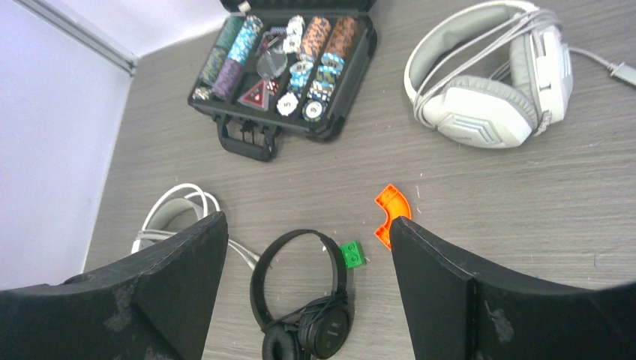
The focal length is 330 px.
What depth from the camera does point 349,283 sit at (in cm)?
44.4

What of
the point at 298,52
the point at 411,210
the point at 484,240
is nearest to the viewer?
the point at 484,240

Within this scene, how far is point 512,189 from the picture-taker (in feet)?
1.28

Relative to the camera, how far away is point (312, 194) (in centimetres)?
51.2

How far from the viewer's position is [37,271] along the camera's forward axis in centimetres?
70.8

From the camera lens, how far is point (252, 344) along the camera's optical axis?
0.48m

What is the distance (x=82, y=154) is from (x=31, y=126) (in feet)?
0.39

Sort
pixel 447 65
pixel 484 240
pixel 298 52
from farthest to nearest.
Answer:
pixel 298 52 > pixel 447 65 > pixel 484 240

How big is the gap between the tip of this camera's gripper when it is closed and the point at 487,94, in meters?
0.29

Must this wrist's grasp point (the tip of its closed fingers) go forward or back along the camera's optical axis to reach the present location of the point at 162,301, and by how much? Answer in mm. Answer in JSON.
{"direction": "back", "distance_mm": 63}

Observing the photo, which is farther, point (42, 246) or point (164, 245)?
point (42, 246)

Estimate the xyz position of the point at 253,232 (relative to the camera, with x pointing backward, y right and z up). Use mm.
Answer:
(-540, -101, -81)

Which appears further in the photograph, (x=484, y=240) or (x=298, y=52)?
(x=298, y=52)

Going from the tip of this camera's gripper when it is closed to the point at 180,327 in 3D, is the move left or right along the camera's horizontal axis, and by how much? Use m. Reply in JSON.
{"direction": "left", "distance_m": 0.038}

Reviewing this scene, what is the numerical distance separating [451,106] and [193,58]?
2.087 ft

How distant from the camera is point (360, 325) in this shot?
1.382 feet

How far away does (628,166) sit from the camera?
0.35m

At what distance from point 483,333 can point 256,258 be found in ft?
1.54

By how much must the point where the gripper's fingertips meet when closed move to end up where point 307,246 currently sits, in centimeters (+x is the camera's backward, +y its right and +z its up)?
(-34.0, -0.6, -7.6)

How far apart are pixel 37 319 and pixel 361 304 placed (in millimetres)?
418

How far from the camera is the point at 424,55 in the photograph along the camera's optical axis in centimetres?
45.7

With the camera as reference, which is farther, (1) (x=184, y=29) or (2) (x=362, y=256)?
(1) (x=184, y=29)

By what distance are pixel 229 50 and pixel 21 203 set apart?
0.56m

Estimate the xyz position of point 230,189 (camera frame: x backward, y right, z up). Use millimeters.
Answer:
(-591, -152, -10)

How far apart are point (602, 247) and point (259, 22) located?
613 millimetres

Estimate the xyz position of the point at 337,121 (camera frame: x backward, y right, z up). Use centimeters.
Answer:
(-49.8, 3.5, 9.5)

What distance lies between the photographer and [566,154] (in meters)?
0.38
